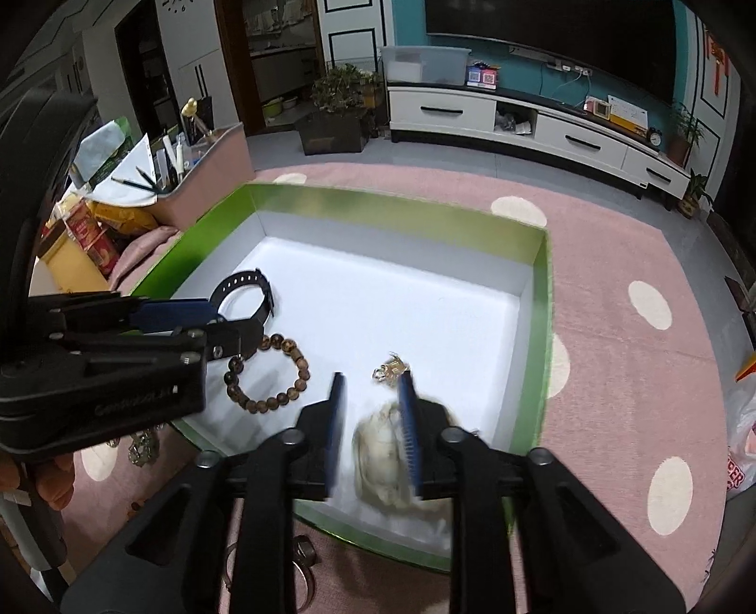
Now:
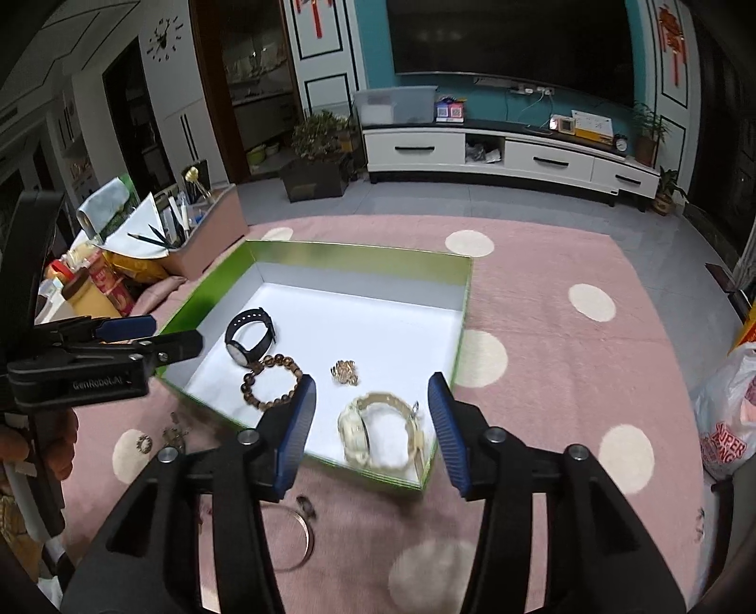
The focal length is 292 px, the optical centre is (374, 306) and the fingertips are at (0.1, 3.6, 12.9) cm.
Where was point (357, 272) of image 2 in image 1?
[391, 231]
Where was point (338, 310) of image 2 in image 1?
[360, 278]
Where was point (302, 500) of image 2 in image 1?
[302, 542]
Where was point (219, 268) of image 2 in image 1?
[211, 215]
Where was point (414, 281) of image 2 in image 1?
[466, 251]
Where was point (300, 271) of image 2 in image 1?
[314, 224]
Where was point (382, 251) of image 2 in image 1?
[425, 205]
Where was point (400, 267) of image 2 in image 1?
[447, 229]
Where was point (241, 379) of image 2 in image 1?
[226, 365]
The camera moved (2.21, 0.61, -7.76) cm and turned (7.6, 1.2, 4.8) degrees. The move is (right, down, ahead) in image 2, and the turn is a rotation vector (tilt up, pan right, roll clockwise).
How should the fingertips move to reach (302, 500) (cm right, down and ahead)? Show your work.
Same point in image 1: (302, 542)
Lens distortion: too large to triangulate
Depth by eye: about 18.3 cm
Right of the camera: about -5.5 cm
Down from the camera: about 15.0 cm
From the fingertips = (right, down, depth) - fingertips = (-5.5, 15.0, 18.3) - (0.1, 3.6, 12.9) = (-5.6, 11.4, 5.4) cm
Between the fingers? no
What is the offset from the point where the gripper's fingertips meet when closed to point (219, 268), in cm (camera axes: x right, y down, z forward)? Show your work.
Same point in image 1: (211, 215)
Lens distortion: too large to triangulate
Depth by eye: about 30.6 cm
Right of the camera: about -18.2 cm
Down from the camera: about -4.5 cm
From the fingertips = (right, down, depth) - fingertips = (-18.2, -4.5, 30.6) - (0.1, 3.6, 12.9) = (-18.3, -8.1, 17.7) cm
Between the fingers? no
